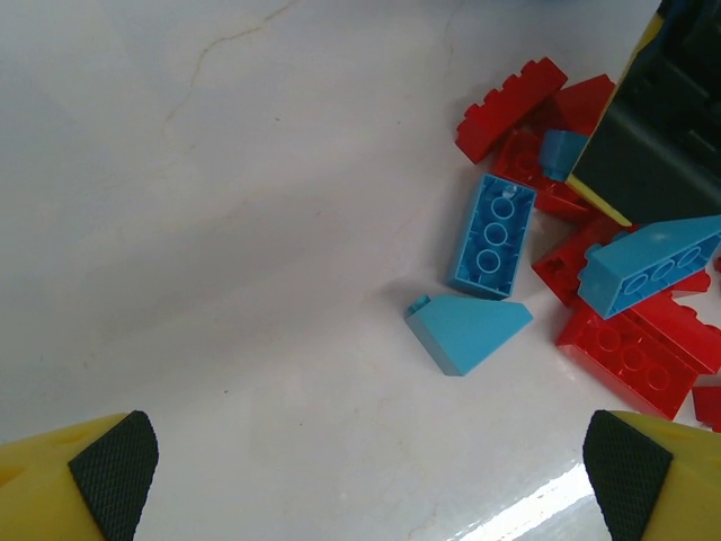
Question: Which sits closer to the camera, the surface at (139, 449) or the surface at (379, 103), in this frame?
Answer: the surface at (139, 449)

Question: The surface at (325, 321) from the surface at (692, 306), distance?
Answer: 22 cm

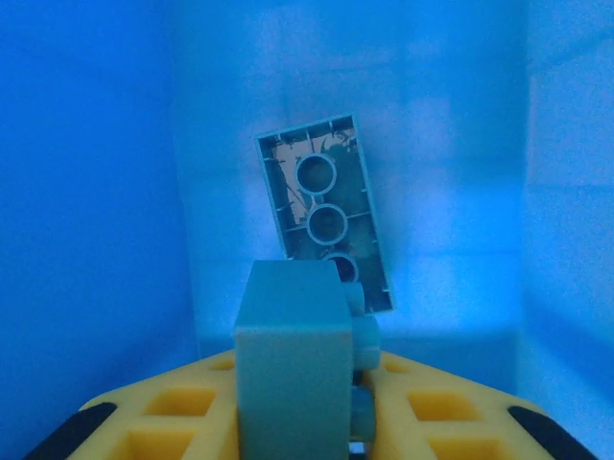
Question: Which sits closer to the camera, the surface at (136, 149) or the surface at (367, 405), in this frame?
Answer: the surface at (367, 405)

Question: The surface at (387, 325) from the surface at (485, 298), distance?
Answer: 4 cm

